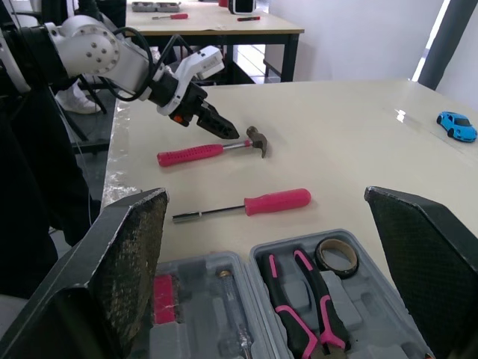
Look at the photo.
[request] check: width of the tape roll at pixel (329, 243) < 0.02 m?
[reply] No.
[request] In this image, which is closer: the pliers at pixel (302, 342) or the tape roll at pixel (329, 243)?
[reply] The pliers.
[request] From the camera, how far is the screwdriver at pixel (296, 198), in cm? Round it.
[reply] Roughly 35 cm.
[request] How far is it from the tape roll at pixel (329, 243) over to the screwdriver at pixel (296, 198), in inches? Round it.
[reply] Roughly 3 in.
